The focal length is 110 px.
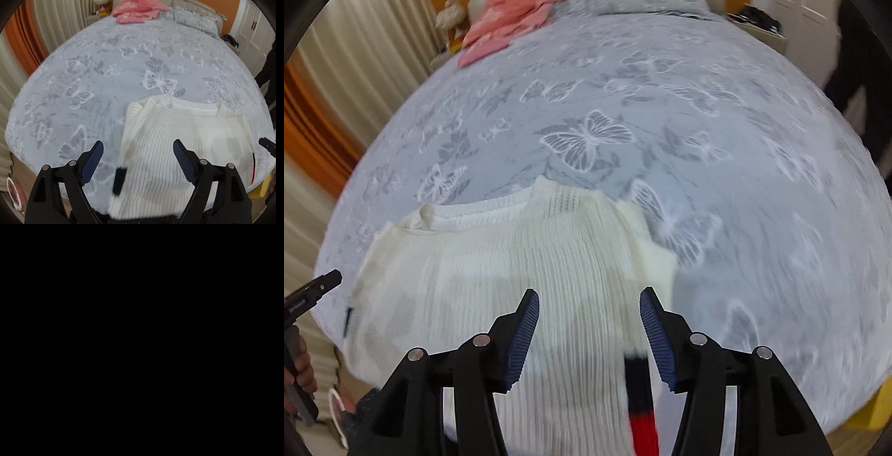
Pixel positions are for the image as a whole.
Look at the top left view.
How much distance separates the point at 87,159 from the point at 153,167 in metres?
0.13

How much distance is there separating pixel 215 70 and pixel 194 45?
10.97 inches

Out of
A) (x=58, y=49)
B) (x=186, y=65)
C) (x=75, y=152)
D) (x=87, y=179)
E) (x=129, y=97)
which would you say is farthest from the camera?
(x=58, y=49)

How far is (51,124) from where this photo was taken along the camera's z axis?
229 mm

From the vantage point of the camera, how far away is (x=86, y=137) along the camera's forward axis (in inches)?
8.84

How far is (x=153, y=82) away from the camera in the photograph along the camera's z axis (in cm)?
31.8

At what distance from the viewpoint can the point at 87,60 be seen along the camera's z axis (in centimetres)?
37.0

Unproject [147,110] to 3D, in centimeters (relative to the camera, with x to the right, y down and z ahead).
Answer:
(2.0, -0.4, 21.8)

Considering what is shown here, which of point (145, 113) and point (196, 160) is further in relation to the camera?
point (145, 113)

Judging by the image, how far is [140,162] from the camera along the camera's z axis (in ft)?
0.55

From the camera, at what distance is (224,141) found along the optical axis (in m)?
0.20

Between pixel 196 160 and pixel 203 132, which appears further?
pixel 203 132

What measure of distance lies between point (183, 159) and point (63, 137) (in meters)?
0.27

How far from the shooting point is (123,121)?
0.820ft

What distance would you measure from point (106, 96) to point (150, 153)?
190mm

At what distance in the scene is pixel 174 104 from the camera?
272 mm

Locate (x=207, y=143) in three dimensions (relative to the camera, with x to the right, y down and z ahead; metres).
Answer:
(0.159, 0.072, 0.198)
